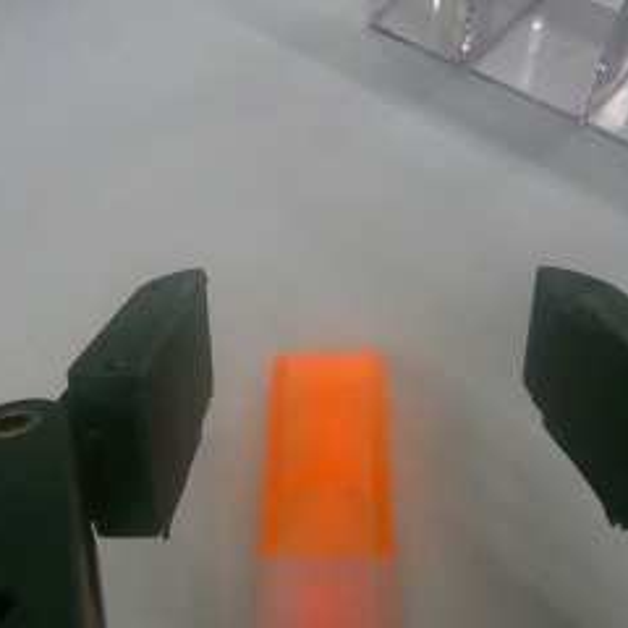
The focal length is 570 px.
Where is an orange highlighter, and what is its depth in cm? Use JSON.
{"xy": [328, 540], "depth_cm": 9.9}
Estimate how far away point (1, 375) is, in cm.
13.8
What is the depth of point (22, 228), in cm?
16.1
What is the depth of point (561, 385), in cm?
9.2
